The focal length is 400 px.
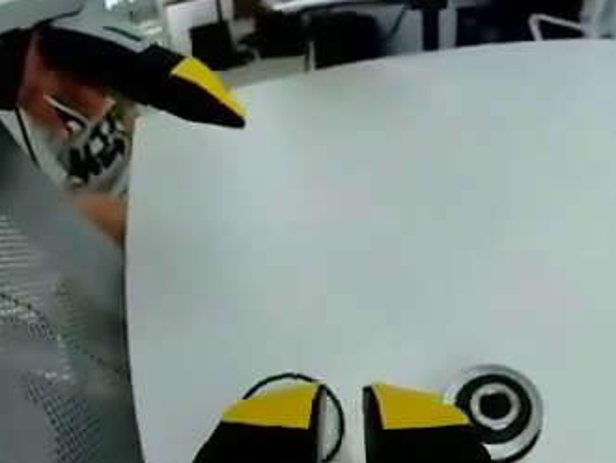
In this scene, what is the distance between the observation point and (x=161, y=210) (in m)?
0.298

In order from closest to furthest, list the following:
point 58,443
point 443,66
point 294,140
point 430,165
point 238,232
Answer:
point 58,443 → point 238,232 → point 430,165 → point 294,140 → point 443,66

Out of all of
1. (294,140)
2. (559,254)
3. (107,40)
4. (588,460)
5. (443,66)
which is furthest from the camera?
(443,66)

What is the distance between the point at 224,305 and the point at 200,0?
3.724m

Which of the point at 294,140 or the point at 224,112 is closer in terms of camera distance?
the point at 224,112

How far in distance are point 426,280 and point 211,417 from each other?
0.436 ft

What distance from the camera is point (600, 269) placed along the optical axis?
192 millimetres

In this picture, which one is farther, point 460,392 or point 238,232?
point 238,232

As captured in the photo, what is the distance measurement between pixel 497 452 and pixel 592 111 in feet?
1.440

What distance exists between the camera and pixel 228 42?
3.315m

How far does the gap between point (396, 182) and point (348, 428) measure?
193mm

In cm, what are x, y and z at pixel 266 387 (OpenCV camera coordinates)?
(-2.0, 7.2, 17.3)

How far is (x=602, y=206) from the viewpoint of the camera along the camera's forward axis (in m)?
0.237

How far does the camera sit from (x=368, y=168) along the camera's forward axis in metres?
0.313

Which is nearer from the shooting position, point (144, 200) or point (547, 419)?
point (547, 419)

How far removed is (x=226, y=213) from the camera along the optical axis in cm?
28.6

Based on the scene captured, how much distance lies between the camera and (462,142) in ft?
1.087

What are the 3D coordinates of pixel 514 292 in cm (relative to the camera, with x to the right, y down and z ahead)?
(11.2, 3.6, 19.5)

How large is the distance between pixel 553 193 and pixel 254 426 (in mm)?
274

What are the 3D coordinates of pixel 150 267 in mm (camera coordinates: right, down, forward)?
(-104, 26, 247)

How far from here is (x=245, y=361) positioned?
18.6cm

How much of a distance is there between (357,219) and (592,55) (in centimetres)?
72.2

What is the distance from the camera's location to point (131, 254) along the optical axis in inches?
10.20
